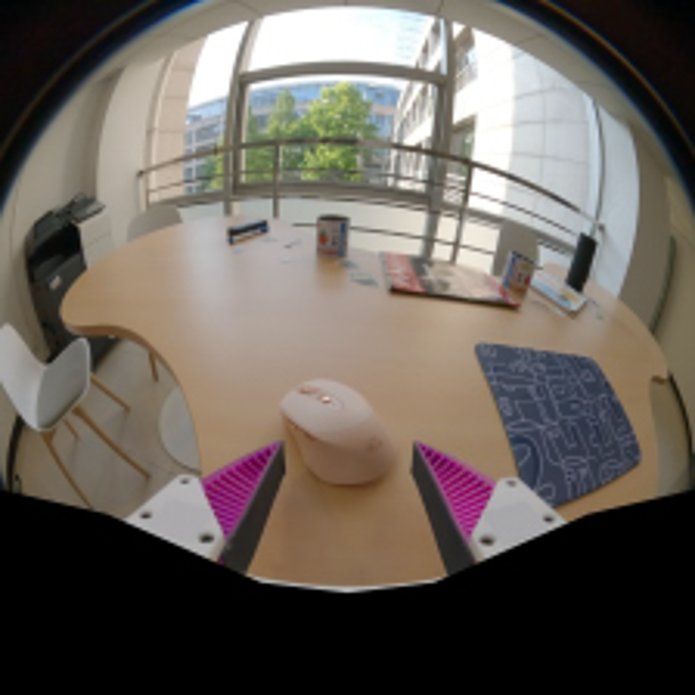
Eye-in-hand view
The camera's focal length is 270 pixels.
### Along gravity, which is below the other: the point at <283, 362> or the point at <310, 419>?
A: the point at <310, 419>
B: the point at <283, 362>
B

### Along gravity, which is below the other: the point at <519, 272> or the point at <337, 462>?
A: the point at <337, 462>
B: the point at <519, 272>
A

